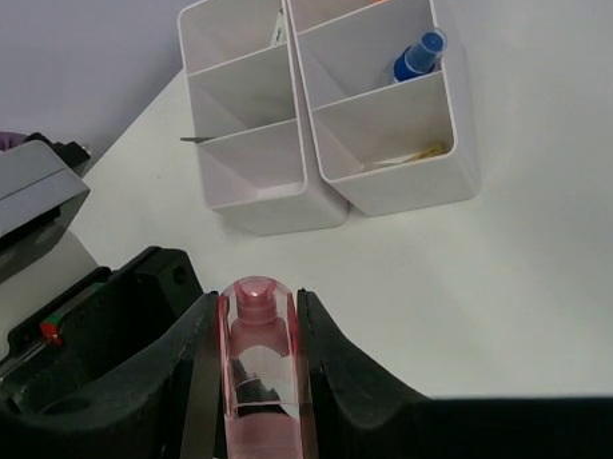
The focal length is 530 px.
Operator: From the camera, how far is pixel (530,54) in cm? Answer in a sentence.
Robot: Pixel (530,54) sits 40.3 cm from the camera.
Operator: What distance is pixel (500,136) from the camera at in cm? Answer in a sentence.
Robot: Pixel (500,136) lies at roughly 39.1 cm from the camera.
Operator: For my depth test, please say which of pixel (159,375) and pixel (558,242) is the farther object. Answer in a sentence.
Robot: Out of pixel (159,375) and pixel (558,242), the one further from the camera is pixel (558,242).
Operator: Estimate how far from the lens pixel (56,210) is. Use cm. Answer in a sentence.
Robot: Judging by eye, pixel (56,210) is 15.5 cm from the camera.
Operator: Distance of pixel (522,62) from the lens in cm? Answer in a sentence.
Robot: Judging by eye, pixel (522,62) is 40.4 cm from the camera.
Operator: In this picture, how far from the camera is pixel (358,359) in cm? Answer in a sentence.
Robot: Seen from the camera, pixel (358,359) lies at a depth of 9.5 cm.
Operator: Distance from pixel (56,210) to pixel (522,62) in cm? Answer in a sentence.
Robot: A straight line from pixel (522,62) to pixel (56,210) would be 36.4 cm long.
